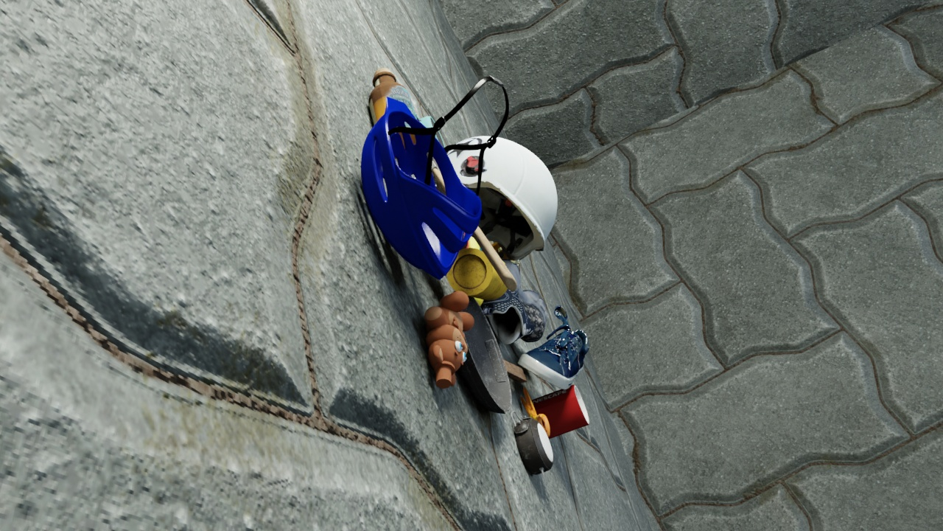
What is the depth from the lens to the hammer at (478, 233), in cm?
97.3
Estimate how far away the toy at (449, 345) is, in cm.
87.0
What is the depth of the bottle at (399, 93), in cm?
107.2
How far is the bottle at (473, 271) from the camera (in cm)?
104.4
